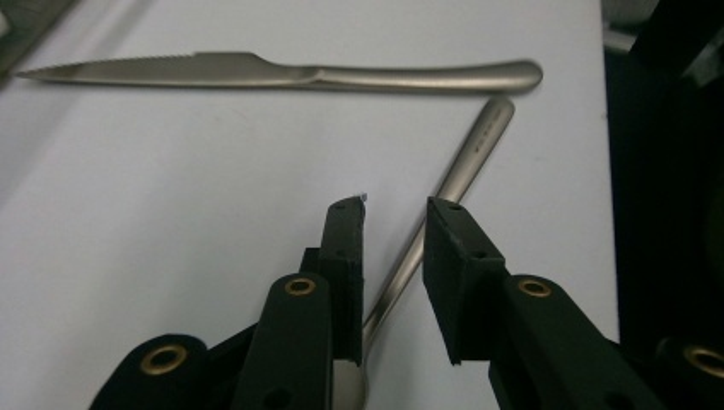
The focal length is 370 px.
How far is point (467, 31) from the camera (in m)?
0.191
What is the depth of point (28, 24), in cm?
16.0
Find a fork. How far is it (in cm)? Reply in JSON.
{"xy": [461, 168], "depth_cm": 15.3}
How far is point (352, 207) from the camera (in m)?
0.098
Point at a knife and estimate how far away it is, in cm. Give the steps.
Pixel: (256, 70)
Endpoints: (47, 66), (542, 78)
Size in pixels = √((542 − 47)² + (78 − 66)²) = 495 px
Real size ≈ 22.6 cm
Distance = focal length × real size ÷ size in pixels = 370 × 22.6 ÷ 495 = 16.9 cm
